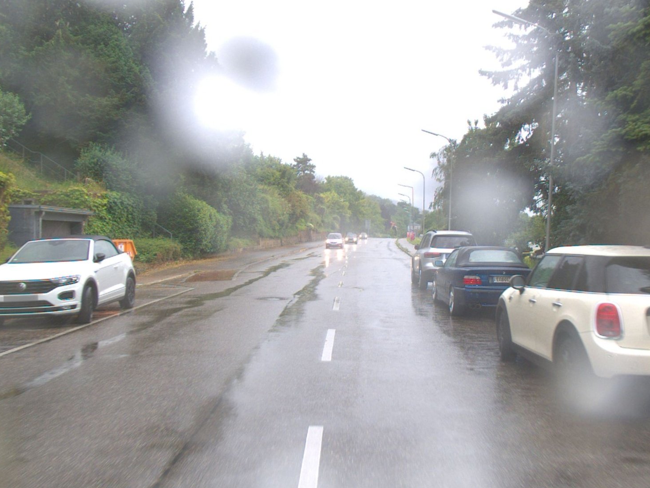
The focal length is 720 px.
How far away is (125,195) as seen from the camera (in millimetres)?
32345

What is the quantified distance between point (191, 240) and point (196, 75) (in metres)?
8.43

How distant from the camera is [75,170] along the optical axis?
1416 inches

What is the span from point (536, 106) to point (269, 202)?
112 feet

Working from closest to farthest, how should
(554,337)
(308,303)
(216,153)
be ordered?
(554,337) → (308,303) → (216,153)

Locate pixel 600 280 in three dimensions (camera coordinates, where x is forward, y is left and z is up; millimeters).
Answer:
(6184, -2411, -305)

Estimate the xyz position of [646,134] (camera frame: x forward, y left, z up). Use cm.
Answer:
(1166, -533, 173)

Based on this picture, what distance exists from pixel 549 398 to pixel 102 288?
902 centimetres

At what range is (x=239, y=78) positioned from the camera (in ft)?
136

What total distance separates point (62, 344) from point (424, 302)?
8.82 metres

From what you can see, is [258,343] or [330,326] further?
[330,326]

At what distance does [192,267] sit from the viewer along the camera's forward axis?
3204 cm

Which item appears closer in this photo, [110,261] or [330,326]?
[330,326]

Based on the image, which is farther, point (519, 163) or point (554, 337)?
point (519, 163)

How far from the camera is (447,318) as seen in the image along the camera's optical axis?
1329cm

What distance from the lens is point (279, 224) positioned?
6791 cm

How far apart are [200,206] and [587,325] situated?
31256 millimetres

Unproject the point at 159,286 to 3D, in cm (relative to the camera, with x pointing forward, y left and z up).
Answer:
(2232, 509, -125)

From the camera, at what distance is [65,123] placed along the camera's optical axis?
35.1 m

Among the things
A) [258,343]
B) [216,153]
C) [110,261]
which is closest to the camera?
[258,343]

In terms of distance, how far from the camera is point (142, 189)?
34481mm

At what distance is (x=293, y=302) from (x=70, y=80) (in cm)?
2589

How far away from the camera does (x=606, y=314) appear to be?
6.18 meters
